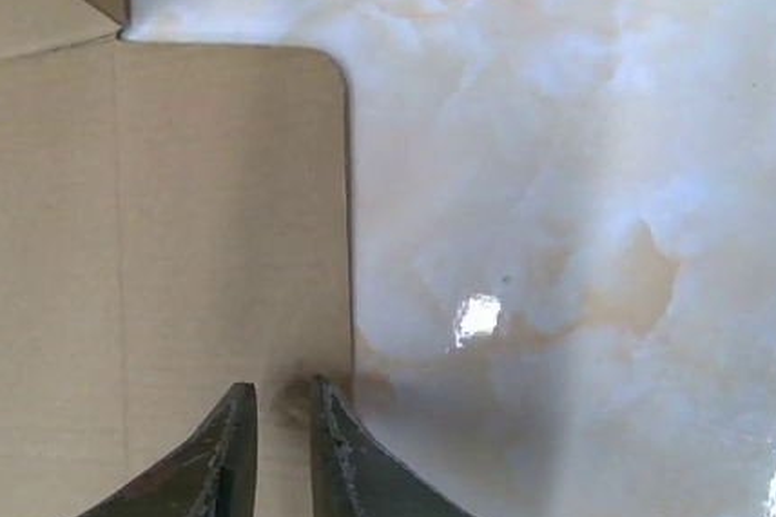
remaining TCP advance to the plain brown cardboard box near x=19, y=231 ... 6 cm
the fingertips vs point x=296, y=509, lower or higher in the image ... Higher
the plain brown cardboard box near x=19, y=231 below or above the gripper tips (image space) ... Above
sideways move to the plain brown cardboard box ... Left 7 cm
